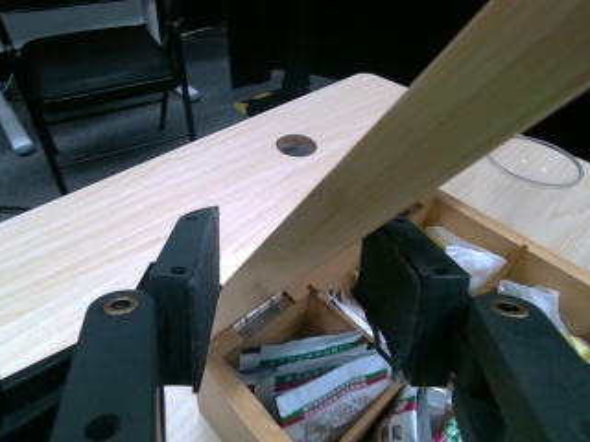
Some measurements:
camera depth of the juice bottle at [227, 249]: not in view
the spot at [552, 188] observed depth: 0.309 m
